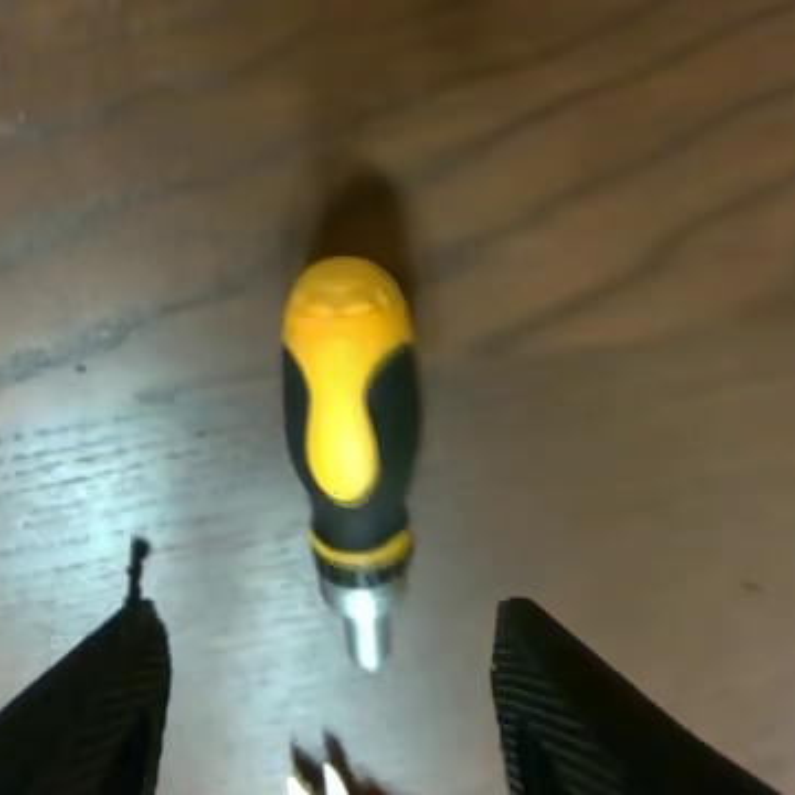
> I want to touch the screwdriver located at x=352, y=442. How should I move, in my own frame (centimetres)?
0.5 to the right, 0.4 up, 5.3 forward
